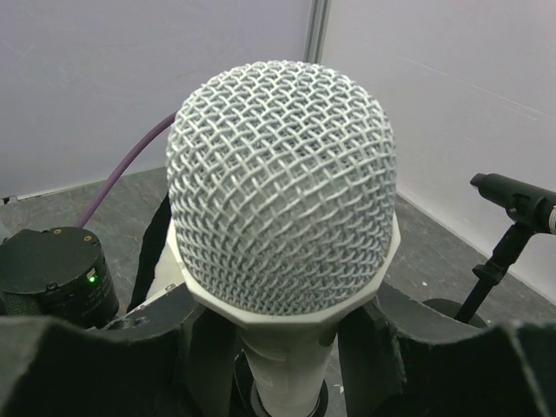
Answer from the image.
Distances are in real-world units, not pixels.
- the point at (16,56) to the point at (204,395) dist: 67.8 cm
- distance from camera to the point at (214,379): 8.4 cm
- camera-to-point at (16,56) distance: 57.3 cm
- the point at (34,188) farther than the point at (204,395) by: 62.2 cm
